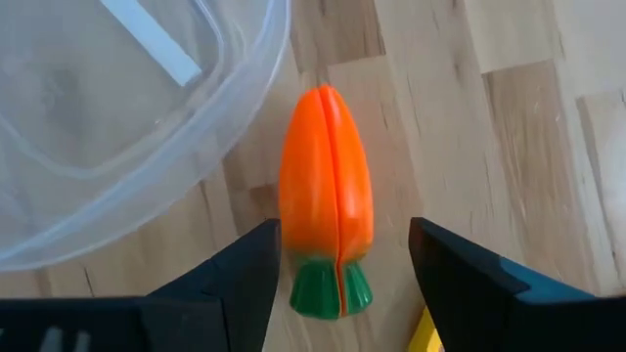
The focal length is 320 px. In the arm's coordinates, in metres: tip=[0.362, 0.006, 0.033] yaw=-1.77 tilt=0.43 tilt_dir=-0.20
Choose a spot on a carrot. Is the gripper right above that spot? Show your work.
Carrot: at (328, 196)
Spot straight below the gripper: (347, 230)
Offset right in the image ≈ -0.007 m
Offset up in the image ≈ 0.013 m
Image right, in the arm's axes = (cos(yaw), sin(yaw)) = (cos(-1.77), sin(-1.77)) = (-0.198, -0.980)
Image up, in the arm's axes = (-sin(yaw), cos(yaw)) = (0.980, -0.198)
Move = offset right × image right + offset up × image up = -0.007 × (-0.198, -0.980) + 0.013 × (0.980, -0.198) = (0.014, 0.004) m
New position = tip + move = (0.362, 0.006) + (0.014, 0.004) = (0.376, 0.010) m
Length of the move = √(0.014² + 0.004²) = 0.015 m
Lined up (within 0.02 m)? 0.015 < 0.02, so yes
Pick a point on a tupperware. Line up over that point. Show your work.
Tupperware: at (116, 127)
Spot straight below the gripper: (347, 230)
Offset right in the image ≈ -0.104 m
Offset up in the image ≈ 0.044 m
Image right, in the arm's axes = (cos(yaw), sin(yaw)) = (cos(-1.77), sin(-1.77)) = (-0.198, -0.980)
Image up, in the arm's axes = (-sin(yaw), cos(yaw)) = (0.980, -0.198)
Move = offset right × image right + offset up × image up = -0.104 × (-0.198, -0.980) + 0.044 × (0.980, -0.198) = (0.064, 0.093) m
New position = tip + move = (0.362, 0.006) + (0.064, 0.093) = (0.426, 0.099) m
Length of the move = √(0.064² + 0.093²) = 0.113 m
Lined up to begin with (within 0.02 m)? 0.113 ≥ 0.02, so no
